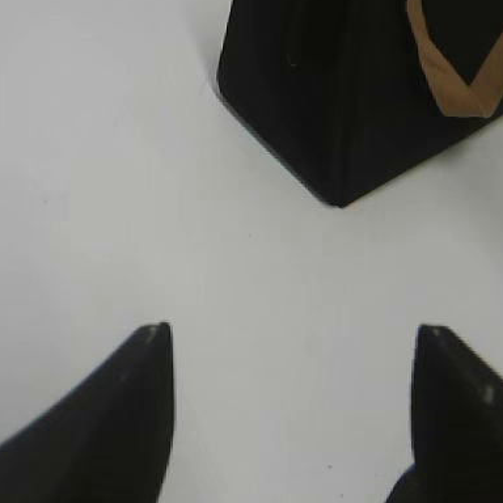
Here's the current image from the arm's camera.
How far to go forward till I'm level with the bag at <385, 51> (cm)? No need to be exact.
30 cm
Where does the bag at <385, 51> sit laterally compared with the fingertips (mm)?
60 mm to the right
